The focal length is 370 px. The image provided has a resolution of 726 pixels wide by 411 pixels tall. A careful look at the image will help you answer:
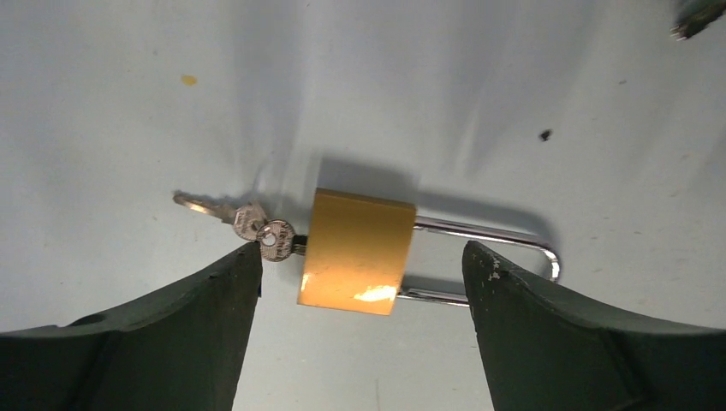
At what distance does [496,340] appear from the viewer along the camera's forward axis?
0.365 feet

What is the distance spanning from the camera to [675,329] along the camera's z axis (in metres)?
0.061

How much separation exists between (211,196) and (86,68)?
0.069 m

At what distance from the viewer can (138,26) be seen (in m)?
0.141

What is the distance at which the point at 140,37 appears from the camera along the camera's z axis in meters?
0.142

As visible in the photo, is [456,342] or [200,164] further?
[456,342]

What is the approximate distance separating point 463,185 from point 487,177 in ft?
0.037

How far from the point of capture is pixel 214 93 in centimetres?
15.1

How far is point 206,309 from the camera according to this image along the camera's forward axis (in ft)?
0.319

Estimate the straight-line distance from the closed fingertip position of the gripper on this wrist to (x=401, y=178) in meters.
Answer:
0.040

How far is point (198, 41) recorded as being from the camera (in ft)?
0.471

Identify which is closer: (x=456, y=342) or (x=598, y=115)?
(x=598, y=115)

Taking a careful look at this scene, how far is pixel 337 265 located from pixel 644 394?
122 millimetres

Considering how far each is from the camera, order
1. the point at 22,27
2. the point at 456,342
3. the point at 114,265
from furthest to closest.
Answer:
the point at 456,342 → the point at 114,265 → the point at 22,27

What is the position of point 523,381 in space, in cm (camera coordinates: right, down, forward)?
(4.0, 4.5, 9.3)

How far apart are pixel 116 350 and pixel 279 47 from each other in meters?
0.121

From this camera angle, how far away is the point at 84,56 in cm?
14.4

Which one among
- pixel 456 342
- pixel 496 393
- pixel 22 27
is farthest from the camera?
pixel 456 342

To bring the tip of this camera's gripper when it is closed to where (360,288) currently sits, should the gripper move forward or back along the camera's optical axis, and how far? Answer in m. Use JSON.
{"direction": "forward", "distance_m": 0.020}

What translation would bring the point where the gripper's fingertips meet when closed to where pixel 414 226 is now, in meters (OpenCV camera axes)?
(0.025, -0.009, 0.025)

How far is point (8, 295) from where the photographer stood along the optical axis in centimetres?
18.3

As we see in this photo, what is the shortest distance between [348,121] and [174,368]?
0.110m

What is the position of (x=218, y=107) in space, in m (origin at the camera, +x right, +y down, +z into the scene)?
(-0.061, -0.041, 0.153)

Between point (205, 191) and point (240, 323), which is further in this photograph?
point (205, 191)

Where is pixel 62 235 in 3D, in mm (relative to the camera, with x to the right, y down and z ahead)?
(-143, 14, 172)

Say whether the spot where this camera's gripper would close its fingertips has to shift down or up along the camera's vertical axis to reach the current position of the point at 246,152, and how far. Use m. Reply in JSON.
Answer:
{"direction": "up", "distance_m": 0.042}

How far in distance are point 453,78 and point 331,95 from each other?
0.051 metres
